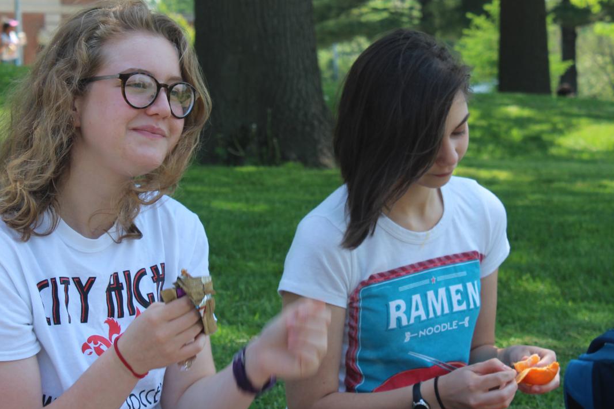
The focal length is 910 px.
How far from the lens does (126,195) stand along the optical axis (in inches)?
82.7

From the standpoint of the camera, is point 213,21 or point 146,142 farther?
point 213,21

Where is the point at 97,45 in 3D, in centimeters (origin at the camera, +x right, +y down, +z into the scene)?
(-47, -35, 202)

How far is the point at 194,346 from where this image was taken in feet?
5.76

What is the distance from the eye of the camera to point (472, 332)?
8.26 feet

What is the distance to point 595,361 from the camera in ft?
8.64

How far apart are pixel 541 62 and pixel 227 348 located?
13.2 metres

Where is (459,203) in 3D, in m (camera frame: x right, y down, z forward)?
(0.43, 0.00, 2.58)

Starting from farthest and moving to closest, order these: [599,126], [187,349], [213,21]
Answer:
[599,126] → [213,21] → [187,349]

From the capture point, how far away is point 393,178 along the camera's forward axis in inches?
92.8

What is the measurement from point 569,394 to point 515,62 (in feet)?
45.8

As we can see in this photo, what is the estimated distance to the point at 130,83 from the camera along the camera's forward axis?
200 centimetres

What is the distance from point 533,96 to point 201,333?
13887mm

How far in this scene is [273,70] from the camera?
28.4 feet

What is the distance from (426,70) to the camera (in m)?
2.36

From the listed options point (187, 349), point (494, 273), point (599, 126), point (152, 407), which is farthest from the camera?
point (599, 126)

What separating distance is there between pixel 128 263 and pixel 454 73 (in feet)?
3.26

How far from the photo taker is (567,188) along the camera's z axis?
862cm

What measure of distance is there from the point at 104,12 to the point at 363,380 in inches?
44.2

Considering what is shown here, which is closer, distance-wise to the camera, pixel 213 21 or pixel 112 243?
pixel 112 243

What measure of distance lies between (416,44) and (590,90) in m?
73.4

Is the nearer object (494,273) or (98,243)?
(98,243)

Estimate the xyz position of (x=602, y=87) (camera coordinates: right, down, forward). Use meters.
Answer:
(21.00, -8.34, 64.68)
